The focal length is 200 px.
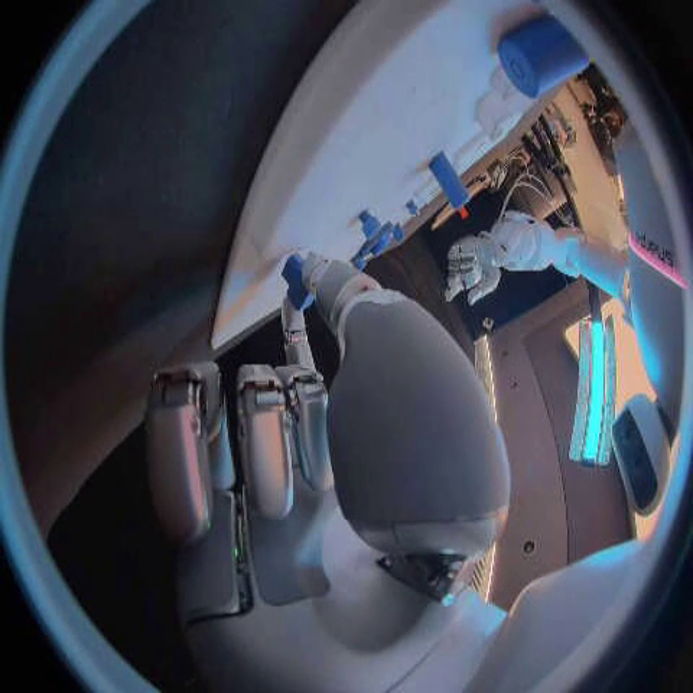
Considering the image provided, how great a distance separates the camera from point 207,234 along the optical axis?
6.6 cm

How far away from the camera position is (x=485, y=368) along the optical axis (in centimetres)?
198.4

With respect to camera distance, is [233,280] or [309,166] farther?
[233,280]

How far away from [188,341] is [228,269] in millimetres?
71

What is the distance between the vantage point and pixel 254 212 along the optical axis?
7.0 cm

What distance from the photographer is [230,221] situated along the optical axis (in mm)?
72

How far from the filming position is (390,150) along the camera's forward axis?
0.239 feet

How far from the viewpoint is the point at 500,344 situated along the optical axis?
1.999 meters

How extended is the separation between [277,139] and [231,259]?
0.053 meters

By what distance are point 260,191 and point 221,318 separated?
8.9cm

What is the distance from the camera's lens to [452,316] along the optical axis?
2.037 m

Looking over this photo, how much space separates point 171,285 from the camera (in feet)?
0.227

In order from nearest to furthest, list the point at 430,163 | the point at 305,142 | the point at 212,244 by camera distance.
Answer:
the point at 305,142, the point at 212,244, the point at 430,163

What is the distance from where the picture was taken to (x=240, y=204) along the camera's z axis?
6.8cm

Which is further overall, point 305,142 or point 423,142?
point 423,142

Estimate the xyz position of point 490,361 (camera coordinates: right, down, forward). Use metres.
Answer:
(1.840, 0.137, 1.987)

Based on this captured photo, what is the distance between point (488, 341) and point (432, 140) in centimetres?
292.2

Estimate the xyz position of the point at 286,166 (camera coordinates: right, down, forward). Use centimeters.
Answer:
(-1.9, -5.1, 5.6)

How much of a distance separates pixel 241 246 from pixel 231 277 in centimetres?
2.1

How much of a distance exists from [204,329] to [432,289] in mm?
2045

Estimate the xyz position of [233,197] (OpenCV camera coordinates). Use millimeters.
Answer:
(-42, -48, 62)

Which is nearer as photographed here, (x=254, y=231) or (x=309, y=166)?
(x=309, y=166)

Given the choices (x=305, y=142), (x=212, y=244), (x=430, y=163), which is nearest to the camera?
(x=305, y=142)
